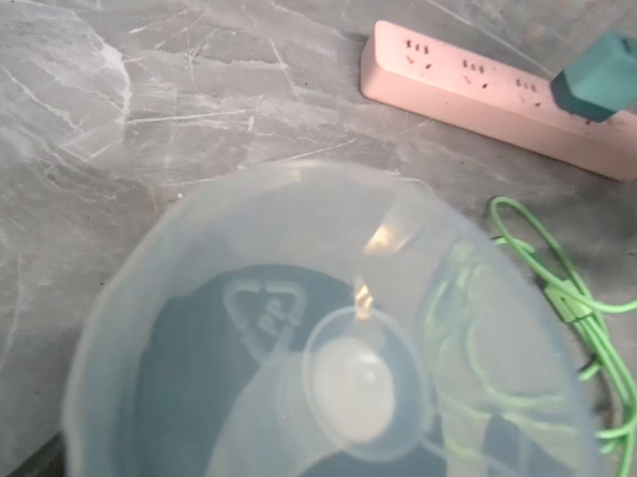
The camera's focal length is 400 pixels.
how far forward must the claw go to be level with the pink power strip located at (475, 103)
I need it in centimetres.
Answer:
20.5 cm.
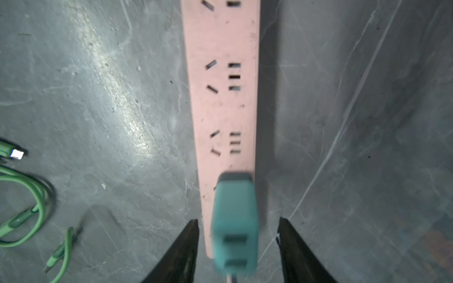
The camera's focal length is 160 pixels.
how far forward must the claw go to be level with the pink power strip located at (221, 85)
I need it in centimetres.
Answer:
4.2 cm.
